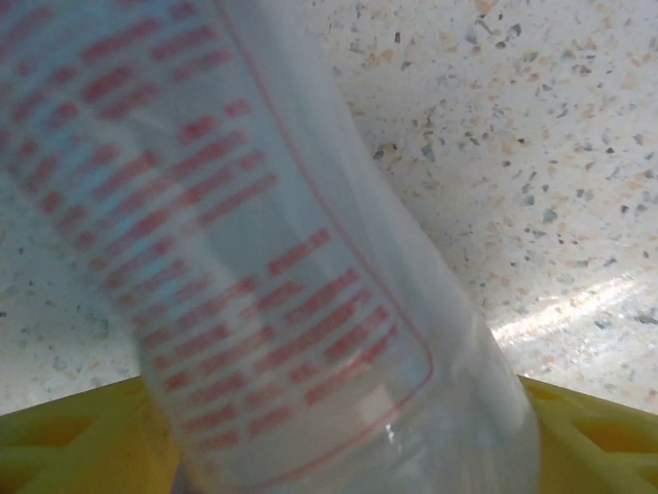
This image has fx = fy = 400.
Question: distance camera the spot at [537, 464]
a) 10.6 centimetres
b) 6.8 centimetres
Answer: b) 6.8 centimetres

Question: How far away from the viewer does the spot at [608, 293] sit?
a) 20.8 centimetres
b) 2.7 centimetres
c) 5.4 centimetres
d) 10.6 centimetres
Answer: d) 10.6 centimetres

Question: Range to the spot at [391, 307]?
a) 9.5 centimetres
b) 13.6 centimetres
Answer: a) 9.5 centimetres

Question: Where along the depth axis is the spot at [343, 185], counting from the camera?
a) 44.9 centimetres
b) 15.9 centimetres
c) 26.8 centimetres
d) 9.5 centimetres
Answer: d) 9.5 centimetres

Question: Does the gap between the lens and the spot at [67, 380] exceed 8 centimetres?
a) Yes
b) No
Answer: a) Yes

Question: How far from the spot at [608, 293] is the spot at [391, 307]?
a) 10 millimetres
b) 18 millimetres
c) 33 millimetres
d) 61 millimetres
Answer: d) 61 millimetres

